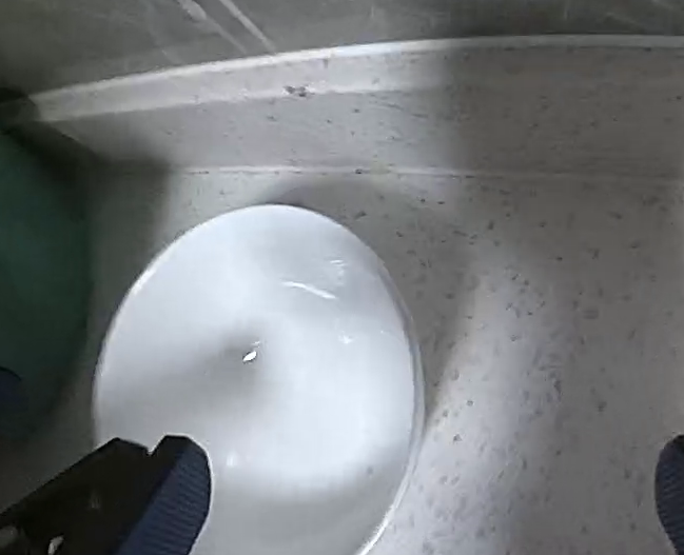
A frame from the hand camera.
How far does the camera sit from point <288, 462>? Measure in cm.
Approx. 23.7cm.
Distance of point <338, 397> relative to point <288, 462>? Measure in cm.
Approx. 3.2cm.
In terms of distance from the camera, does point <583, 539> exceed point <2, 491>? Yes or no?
No.
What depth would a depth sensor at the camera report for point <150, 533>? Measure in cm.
Approx. 8.3cm.
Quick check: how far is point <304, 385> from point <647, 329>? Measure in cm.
Approx. 12.6cm.
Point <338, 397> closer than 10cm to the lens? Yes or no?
No.
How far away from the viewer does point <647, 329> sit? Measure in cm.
Approx. 18.9cm.
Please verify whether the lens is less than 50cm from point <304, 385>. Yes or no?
Yes.
